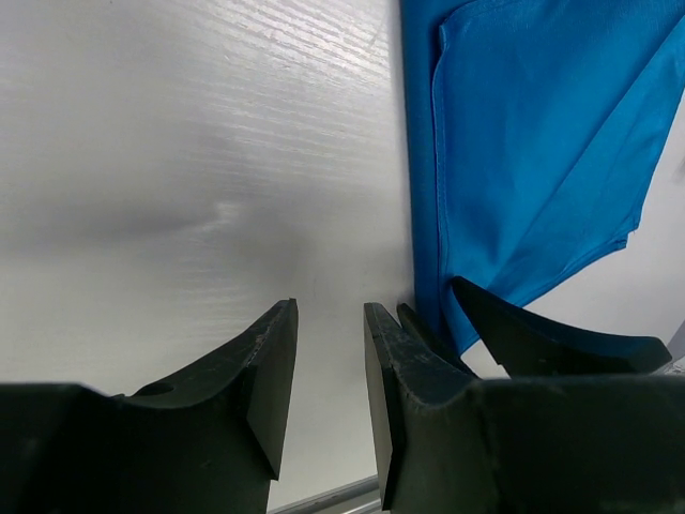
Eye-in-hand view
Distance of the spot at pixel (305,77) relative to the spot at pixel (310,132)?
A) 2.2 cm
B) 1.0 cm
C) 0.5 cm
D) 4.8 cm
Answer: A)
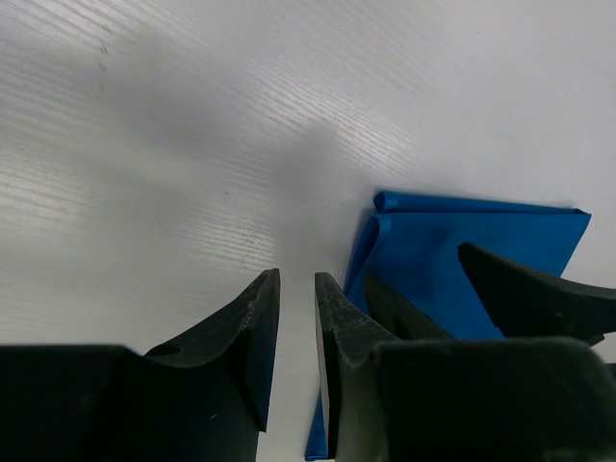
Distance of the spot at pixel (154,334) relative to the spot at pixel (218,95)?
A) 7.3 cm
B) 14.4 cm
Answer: B)
